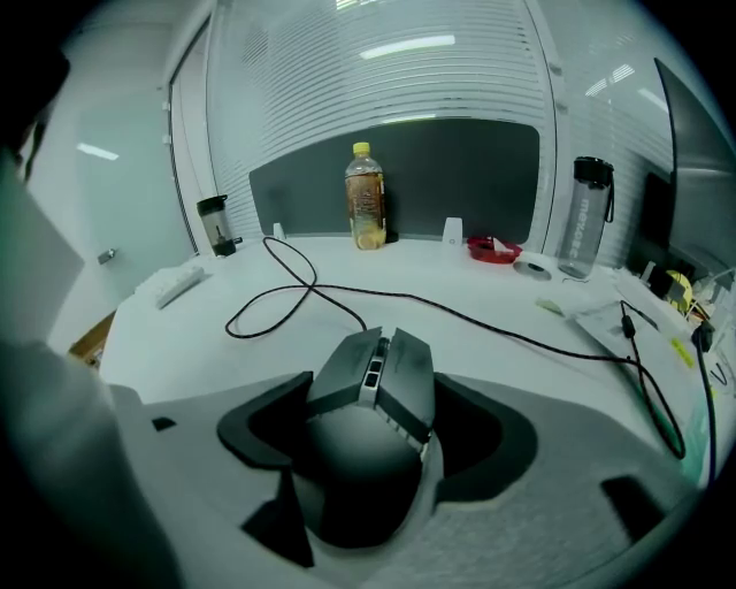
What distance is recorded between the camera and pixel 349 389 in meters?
0.08

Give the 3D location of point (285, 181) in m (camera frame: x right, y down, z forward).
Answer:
(-0.249, -0.321, 0.432)

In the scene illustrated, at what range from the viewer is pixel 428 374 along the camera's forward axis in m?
0.09

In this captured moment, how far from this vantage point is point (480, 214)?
30.0 cm

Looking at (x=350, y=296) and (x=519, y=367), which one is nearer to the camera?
(x=519, y=367)

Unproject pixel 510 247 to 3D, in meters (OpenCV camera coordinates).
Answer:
(0.260, -0.078, 0.267)

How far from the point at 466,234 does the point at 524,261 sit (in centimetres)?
13.0

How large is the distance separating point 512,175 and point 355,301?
1.201 feet

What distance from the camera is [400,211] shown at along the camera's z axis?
0.36m

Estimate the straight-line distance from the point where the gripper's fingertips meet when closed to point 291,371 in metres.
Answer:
0.06

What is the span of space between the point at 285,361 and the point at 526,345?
21.4cm

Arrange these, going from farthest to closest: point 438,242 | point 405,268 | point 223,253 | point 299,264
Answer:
1. point 223,253
2. point 438,242
3. point 299,264
4. point 405,268

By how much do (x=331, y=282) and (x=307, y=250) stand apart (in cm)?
19.2

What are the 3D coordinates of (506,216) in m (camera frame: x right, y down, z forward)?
(0.272, -0.146, 0.278)

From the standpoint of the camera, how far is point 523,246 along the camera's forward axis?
289 mm

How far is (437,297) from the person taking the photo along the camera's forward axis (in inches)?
7.70

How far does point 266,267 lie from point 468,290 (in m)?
0.37

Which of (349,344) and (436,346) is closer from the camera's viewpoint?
(349,344)

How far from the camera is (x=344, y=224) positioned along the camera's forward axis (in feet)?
1.45

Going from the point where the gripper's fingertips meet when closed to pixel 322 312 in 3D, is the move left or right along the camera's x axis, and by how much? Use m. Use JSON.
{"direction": "left", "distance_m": 0.047}

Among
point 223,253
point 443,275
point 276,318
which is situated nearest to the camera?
point 276,318

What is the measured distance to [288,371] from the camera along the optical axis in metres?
0.13

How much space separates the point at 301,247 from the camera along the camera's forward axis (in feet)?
1.37

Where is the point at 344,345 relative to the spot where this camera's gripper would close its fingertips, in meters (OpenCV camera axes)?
(-0.010, -0.016, 0.004)

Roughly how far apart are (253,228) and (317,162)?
1.525 feet

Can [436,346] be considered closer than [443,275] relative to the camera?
Yes
